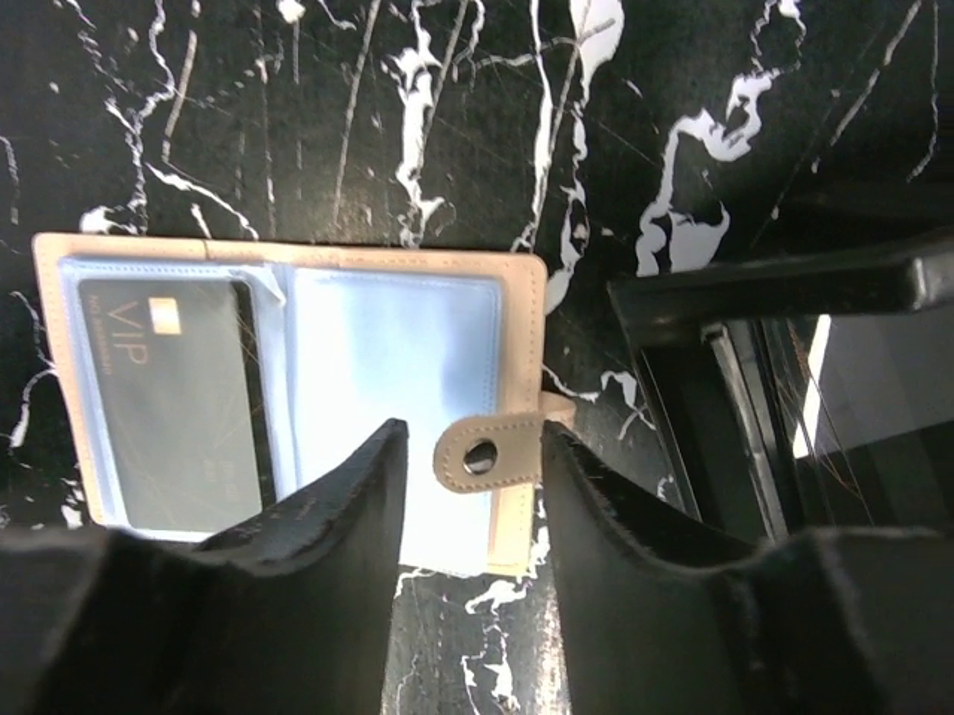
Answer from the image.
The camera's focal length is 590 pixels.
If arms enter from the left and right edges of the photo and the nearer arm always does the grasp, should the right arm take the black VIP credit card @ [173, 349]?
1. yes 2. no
2
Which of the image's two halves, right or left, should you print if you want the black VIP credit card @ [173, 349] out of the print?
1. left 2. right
2
